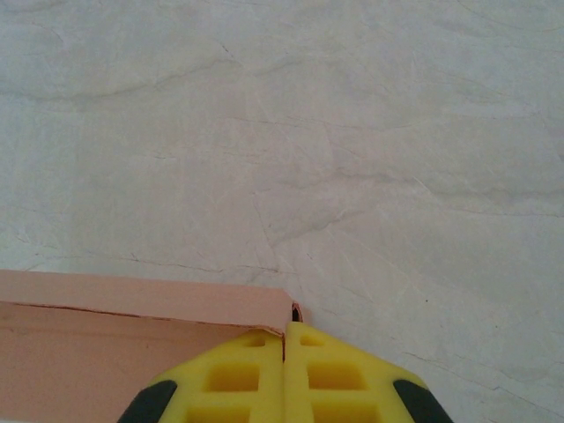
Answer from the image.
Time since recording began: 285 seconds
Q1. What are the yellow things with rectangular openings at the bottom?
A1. Gripper fingers

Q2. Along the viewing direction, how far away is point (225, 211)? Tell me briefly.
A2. In camera coordinates, point (225, 211) has a depth of 24.2 cm.

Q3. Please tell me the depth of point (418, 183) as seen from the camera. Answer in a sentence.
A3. From the viewpoint of this photo, point (418, 183) is 23.5 cm away.

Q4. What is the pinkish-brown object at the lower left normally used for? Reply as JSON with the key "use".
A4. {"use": "holding or packing items"}

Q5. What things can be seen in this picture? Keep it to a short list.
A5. Cardboard box, gripper fingers, marble-like surface

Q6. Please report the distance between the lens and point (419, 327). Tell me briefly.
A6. The depth at point (419, 327) is 20.1 cm.

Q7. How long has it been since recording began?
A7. 285 seconds

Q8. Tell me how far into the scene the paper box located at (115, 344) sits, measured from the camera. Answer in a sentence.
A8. The estimated depth of the paper box located at (115, 344) from the camera is 10.7 cm.

